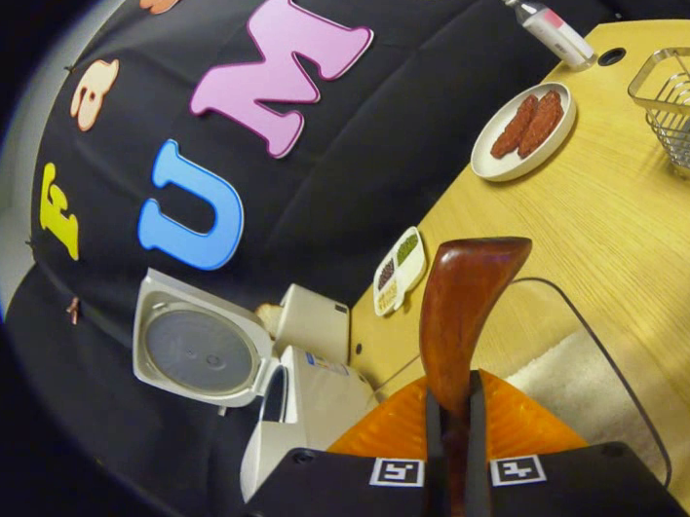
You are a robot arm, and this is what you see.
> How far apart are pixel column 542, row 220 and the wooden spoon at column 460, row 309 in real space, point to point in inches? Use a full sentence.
In the real scene, pixel column 542, row 220 and the wooden spoon at column 460, row 309 are separated by 10.8in, point to point.
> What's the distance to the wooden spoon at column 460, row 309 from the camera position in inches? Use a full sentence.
The wooden spoon at column 460, row 309 lies at roughly 3.7in from the camera.
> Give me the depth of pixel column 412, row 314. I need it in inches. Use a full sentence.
The camera sees pixel column 412, row 314 at a depth of 18.8in.
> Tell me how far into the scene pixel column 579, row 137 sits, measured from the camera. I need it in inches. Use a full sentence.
From where the picture was taken, pixel column 579, row 137 is about 10.7in away.
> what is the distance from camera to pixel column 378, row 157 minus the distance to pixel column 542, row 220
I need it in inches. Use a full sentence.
Relative to pixel column 542, row 220, pixel column 378, row 157 is further back by 13.5in.
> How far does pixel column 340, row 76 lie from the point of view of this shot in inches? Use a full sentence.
From where the picture was taken, pixel column 340, row 76 is about 21.6in away.
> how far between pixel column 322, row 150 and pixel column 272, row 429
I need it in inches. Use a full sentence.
From pixel column 322, row 150 to pixel column 272, row 429 it is 23.0in.
